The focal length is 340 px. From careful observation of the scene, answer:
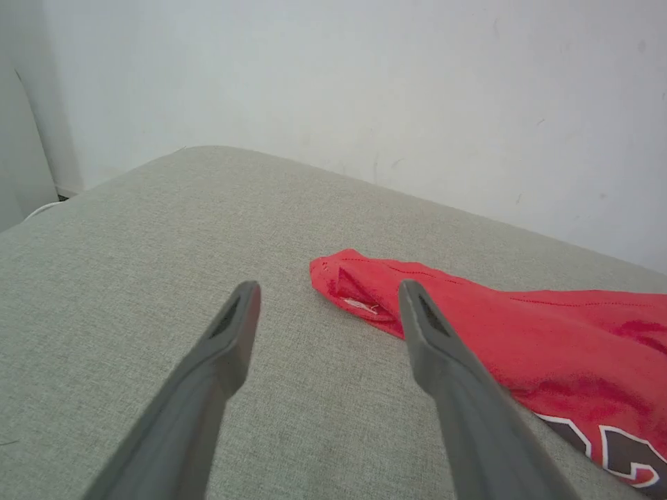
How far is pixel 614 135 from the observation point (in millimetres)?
523

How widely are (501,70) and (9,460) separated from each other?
2.243 feet

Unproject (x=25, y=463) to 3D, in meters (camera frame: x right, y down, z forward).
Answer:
(-0.156, 0.108, 0.162)

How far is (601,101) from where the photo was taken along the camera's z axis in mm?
507

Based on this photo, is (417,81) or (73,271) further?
(417,81)

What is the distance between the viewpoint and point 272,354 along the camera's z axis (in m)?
0.224

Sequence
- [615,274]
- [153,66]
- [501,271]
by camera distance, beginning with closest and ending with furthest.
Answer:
[501,271] → [615,274] → [153,66]

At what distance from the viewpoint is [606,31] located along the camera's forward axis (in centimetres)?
46.5

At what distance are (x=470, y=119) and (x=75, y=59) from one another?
82.5 cm

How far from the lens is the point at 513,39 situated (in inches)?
19.88

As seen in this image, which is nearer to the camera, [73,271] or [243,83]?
[73,271]

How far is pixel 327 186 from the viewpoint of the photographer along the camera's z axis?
45.1cm

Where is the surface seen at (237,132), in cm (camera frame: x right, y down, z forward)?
(-19.6, -24.2, 71.5)

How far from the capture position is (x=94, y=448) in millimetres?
172

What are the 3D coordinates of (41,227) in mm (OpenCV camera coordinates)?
(-274, -21, 319)

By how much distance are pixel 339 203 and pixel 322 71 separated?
32.5 cm

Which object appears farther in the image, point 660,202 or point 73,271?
point 660,202

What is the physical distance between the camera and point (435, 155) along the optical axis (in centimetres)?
62.2

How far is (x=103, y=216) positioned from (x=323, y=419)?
0.951 ft

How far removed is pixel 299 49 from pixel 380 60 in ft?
0.472

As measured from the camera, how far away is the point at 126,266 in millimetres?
273

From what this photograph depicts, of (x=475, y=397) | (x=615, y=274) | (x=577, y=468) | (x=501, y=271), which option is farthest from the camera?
(x=615, y=274)

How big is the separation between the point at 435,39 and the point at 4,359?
2.074 feet
